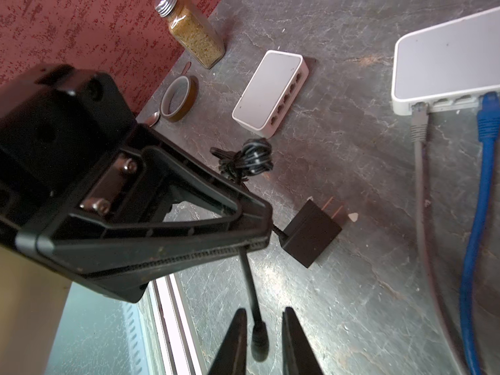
If the gripper swept sideways toward the white switch located at 477,52, which of its sides, right or left, would the gripper reach last, as seen from the camera?
right

Putting the plug located at 260,341 and the white switch located at 477,52 in a lunchbox without changing their sideways order in the image, on which side does the plug located at 260,341 end up: right or left?
left

A robot must accept the correct claim about distance to the camera. Which does it accept: the plug located at 260,341 is nearer or the black power adapter located at 311,234 is nearer?
the plug is nearer

Rejecting the object shown lower in the frame, which of the white switch located at 477,52 or the black power adapter located at 311,234 would be chosen?
the white switch

If this image is rotated 90 degrees clockwise, would the black power adapter located at 311,234 end up below or above the gripper?
below

